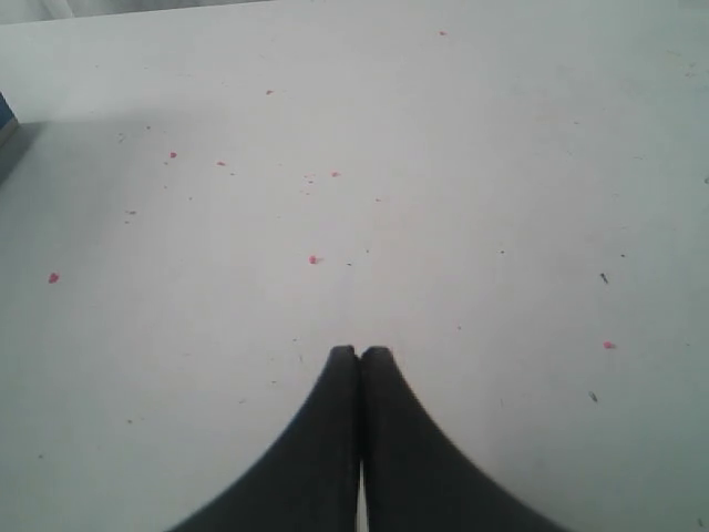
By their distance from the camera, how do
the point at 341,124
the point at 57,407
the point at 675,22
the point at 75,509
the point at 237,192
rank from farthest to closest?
the point at 675,22 → the point at 341,124 → the point at 237,192 → the point at 57,407 → the point at 75,509

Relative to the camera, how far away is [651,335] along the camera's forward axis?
0.27 metres

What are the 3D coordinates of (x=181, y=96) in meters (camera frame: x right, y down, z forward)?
(-0.155, -0.130, 0.496)

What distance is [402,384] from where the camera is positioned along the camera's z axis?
95 mm

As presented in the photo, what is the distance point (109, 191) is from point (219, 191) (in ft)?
0.27

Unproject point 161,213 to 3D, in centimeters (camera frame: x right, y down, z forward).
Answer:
(-13.0, -1.9, 37.1)

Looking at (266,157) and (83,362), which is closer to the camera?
(83,362)

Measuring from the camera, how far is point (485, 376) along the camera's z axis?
0.26m

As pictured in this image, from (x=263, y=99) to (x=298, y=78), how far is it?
0.05 m

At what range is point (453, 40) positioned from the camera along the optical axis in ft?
1.75

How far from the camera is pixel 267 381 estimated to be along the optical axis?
265 mm

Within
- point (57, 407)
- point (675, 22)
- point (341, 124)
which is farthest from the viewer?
point (675, 22)

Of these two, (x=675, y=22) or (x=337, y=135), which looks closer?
(x=337, y=135)

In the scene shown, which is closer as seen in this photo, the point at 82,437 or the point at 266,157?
the point at 82,437

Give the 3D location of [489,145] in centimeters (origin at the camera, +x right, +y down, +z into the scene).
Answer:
(9.9, -6.9, 39.6)

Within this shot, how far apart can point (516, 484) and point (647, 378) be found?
82mm

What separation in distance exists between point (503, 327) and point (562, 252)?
0.220 feet

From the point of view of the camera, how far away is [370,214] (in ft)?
1.15

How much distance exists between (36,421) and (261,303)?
119 millimetres

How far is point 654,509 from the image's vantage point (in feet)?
0.69

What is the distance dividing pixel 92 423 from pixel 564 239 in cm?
26.6

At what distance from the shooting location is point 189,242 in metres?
0.35

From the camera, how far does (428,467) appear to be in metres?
0.07
